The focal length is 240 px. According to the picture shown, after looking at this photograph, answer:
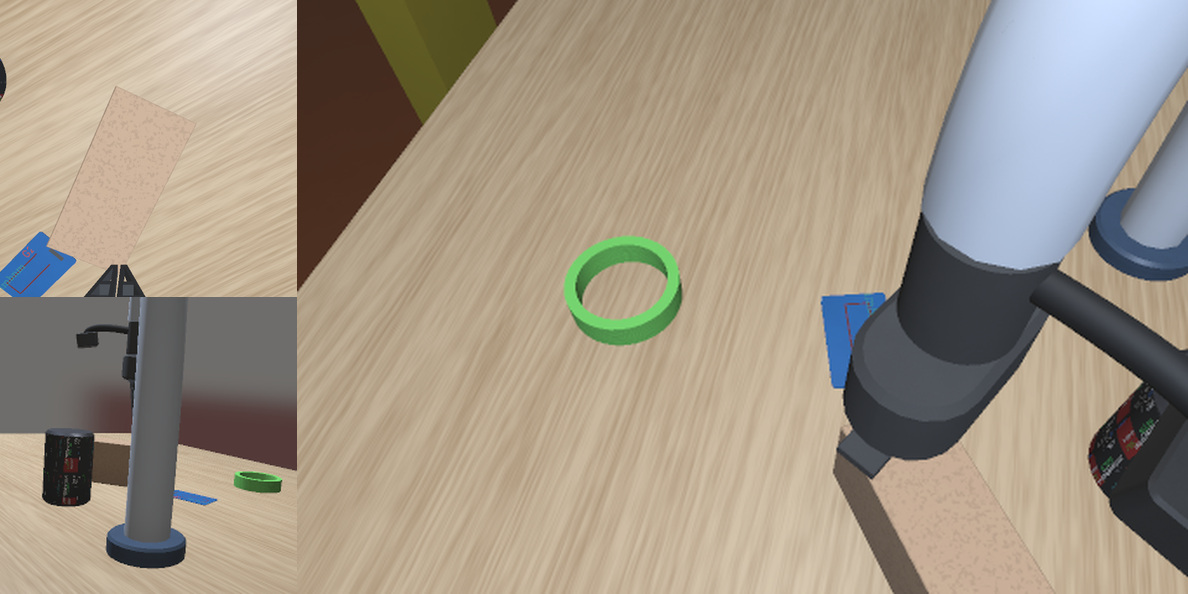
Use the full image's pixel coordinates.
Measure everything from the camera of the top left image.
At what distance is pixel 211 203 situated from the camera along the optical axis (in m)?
0.27

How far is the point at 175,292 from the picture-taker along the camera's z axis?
0.29 meters

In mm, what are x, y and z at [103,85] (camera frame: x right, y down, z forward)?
(-45, -62, 238)

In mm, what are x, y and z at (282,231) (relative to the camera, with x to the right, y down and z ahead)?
(150, 94, 285)

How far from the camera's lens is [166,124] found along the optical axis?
0.561ft

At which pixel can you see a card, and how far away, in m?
[33, 270], 0.269 m

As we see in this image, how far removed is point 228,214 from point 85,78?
209 millimetres

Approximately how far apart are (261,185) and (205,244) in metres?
0.09

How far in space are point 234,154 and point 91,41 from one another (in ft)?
0.60

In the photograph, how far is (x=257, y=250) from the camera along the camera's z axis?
0.29 meters

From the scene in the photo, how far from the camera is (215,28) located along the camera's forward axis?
236 millimetres

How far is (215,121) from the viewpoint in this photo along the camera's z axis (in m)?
0.25

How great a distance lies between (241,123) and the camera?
0.841ft

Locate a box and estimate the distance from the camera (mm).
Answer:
(120,180), 176 mm

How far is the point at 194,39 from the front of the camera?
9.30 inches

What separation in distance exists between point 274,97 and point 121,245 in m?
0.20
